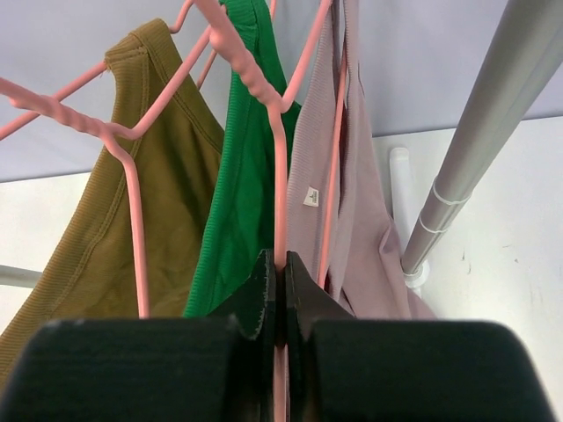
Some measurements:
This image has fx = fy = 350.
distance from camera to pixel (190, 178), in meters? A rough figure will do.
Around 0.29 m.
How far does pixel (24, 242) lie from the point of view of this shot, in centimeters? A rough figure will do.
Roughly 64 cm from the viewpoint.
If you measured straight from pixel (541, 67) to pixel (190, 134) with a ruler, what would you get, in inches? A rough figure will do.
They're about 9 in apart.
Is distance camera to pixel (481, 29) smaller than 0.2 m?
No.
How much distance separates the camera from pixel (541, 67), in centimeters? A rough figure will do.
Somewhere near 10 cm.
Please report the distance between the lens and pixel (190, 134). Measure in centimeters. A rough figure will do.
About 26 cm.
